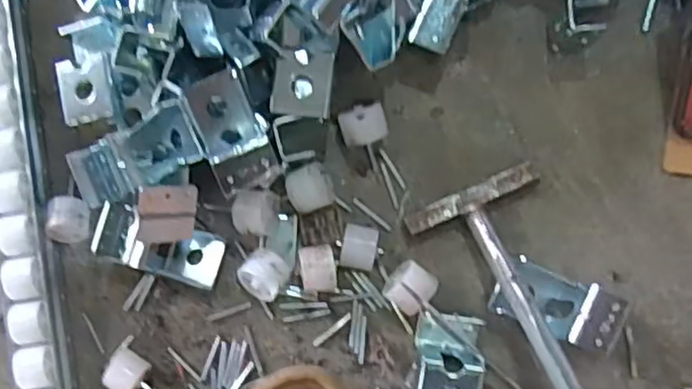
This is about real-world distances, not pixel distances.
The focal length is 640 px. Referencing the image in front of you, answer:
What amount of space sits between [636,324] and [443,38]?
25.9 centimetres

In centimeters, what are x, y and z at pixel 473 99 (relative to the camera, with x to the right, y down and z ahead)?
(9.6, -7.3, 55.5)

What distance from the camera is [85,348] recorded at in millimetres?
500

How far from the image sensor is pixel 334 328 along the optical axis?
513 millimetres

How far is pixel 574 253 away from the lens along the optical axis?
536mm

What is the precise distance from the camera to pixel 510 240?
0.53m

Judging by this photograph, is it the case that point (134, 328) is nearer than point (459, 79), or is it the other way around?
point (134, 328)

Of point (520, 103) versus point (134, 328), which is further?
point (520, 103)

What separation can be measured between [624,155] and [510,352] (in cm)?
17.4

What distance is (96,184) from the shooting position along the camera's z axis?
18.75 inches

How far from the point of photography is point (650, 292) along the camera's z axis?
20.90 inches

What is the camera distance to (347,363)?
51.0cm

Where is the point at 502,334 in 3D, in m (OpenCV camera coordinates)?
(0.117, 0.111, 0.527)

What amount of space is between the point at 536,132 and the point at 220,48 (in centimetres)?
25.6

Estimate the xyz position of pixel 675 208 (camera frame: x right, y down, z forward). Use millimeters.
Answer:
(241, 14, 547)

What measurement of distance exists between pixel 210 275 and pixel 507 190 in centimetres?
23.7

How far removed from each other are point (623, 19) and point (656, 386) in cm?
28.2

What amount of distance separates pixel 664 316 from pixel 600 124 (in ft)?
0.50

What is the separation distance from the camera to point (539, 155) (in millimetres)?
548

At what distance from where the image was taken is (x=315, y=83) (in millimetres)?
497
